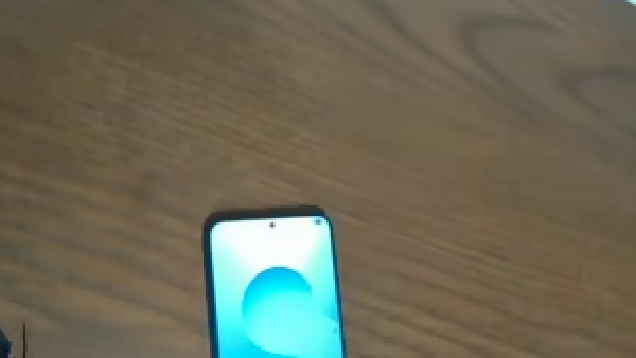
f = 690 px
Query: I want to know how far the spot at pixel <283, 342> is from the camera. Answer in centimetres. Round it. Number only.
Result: 37
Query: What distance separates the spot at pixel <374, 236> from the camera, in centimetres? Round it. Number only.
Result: 42
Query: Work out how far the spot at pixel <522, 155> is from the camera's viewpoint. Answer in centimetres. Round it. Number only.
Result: 50
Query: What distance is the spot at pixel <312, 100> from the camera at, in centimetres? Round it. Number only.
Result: 42
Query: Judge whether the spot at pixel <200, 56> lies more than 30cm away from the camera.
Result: yep
